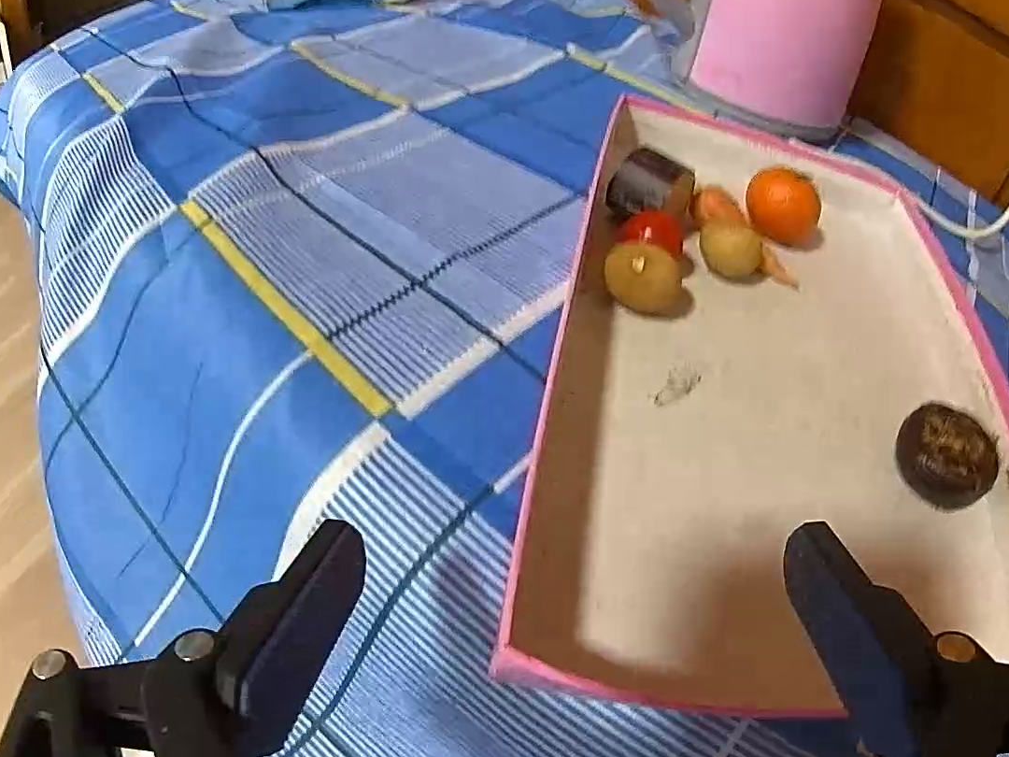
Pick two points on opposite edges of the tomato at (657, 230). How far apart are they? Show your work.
True size ≈ 2.6 cm
Opposite edges: (624, 222), (684, 238)
Size in pixels = √((684 − 624)² + (238 − 222)²) = 62 px
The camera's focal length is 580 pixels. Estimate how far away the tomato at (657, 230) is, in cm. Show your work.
Depth = focal length × true size / size in pixels = 580 × 2.6 / 62 = 24.3 cm
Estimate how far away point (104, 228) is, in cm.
21.6
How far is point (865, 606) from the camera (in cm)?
7.9
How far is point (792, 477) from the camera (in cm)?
18.2
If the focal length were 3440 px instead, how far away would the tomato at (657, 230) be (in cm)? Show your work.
Depth = focal length × true size / size in pixels = 3440 × 2.6 / 62 = 144.3 cm
